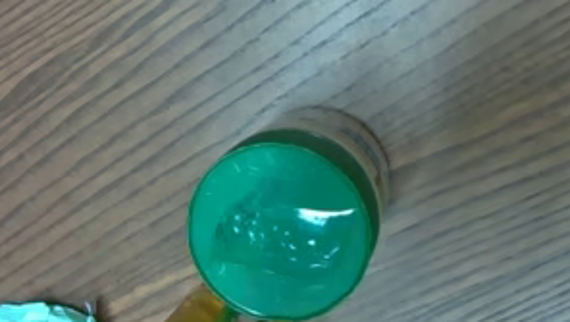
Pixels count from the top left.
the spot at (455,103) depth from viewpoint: 27.3 centimetres
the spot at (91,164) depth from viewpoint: 32.0 centimetres
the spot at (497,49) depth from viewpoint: 26.4 centimetres
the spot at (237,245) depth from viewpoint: 22.0 centimetres
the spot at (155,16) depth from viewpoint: 29.6 centimetres
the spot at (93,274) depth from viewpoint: 33.3 centimetres
